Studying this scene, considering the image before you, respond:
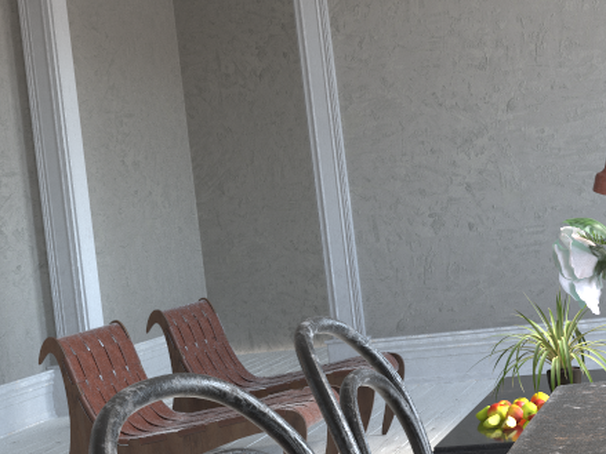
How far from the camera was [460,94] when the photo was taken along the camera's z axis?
270 inches

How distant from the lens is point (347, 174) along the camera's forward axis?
7.11 m

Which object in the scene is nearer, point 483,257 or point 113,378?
point 113,378

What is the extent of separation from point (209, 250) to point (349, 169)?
122 inches

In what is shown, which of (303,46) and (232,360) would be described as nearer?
(232,360)

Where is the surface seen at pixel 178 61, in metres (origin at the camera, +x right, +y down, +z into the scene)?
(-0.98, -1.33, 9.98)

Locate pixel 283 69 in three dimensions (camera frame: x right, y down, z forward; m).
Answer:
(-0.15, -1.24, 9.70)

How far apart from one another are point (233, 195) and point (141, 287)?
1.28 metres

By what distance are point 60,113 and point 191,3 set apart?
257 cm

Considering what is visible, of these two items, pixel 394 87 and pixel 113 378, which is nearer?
pixel 113 378

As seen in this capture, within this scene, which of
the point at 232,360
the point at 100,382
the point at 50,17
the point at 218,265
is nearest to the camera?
the point at 100,382

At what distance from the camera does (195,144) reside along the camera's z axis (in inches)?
393

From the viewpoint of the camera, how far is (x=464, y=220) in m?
6.89

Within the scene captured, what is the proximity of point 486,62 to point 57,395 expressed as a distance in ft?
10.8

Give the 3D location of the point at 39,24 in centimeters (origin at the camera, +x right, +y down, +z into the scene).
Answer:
(-159, -124, 769)

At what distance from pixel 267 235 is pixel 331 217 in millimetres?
2729

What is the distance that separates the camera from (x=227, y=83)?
9.86 meters

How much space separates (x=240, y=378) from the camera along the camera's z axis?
5.74m

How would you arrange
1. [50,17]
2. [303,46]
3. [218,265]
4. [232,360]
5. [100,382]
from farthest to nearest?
[218,265]
[50,17]
[303,46]
[232,360]
[100,382]

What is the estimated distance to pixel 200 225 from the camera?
10.00m

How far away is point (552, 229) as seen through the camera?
6.72 metres

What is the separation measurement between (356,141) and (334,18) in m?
0.72

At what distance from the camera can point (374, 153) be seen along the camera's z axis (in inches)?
278
